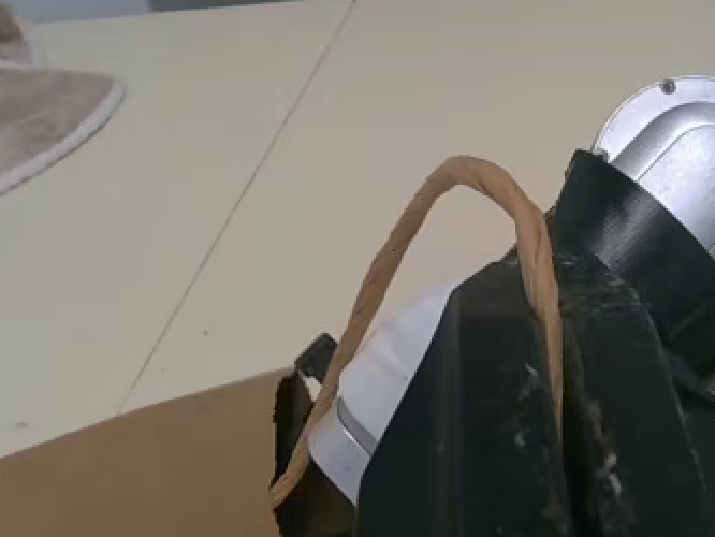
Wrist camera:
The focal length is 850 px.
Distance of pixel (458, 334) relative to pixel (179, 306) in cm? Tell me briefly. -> My estimate is 36.7 centimeters.
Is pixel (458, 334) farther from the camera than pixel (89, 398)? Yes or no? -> no
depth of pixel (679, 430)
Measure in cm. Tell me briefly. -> 6.1 centimeters.
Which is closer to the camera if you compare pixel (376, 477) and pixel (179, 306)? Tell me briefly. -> Pixel (376, 477) is closer.
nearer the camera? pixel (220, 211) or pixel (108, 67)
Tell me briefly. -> Pixel (220, 211) is closest.
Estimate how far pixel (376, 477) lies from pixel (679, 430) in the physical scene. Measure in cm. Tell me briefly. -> About 2.3 centimeters, straight-line.
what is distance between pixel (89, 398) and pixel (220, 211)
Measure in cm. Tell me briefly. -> My estimate is 13.5 centimeters.
